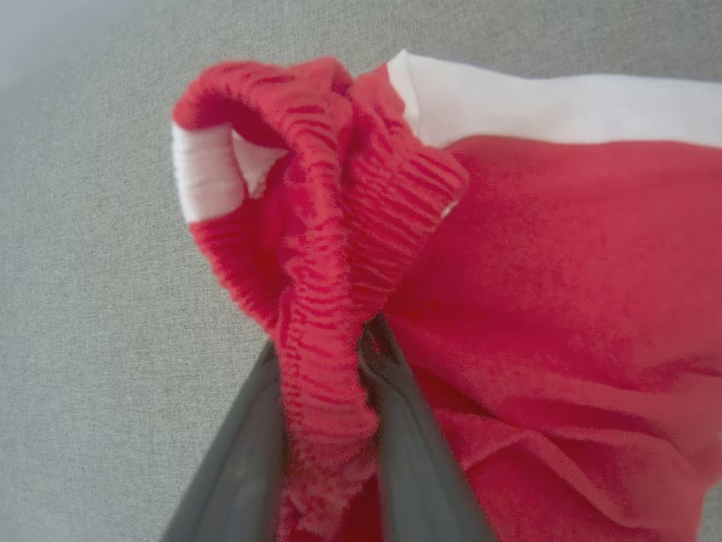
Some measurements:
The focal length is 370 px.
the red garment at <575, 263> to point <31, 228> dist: 31.1 cm
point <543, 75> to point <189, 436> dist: 22.0 cm
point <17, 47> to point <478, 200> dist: 54.7 cm
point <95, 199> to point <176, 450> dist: 15.5 cm
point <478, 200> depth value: 13.3 cm
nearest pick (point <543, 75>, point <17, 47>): point <543, 75>
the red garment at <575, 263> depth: 12.1 cm
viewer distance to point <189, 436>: 17.9 cm
